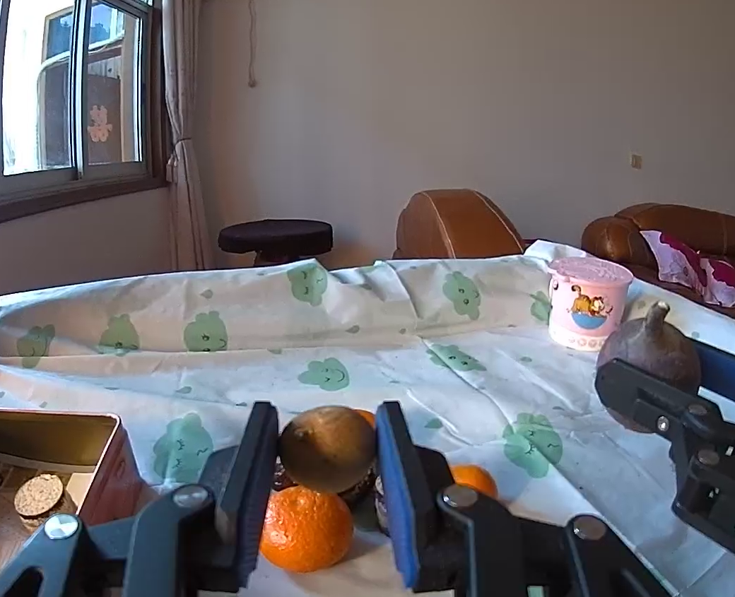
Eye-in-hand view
Estimate how far from the lens the surface at column 237, row 205 is.
Answer:
2.52 m
How much more distant from the viewpoint is the surface at column 655, row 227 than the surface at column 65, row 390?
Answer:
1.90 m
Which one's nearer, the surface at column 46, row 84 or the surface at column 326, row 376?
Answer:
The surface at column 326, row 376
Quick one: depth of the surface at column 419, row 470?
Answer:
0.09 m
camera to the surface at column 634, row 93 distance pls
Answer:
2.25 m
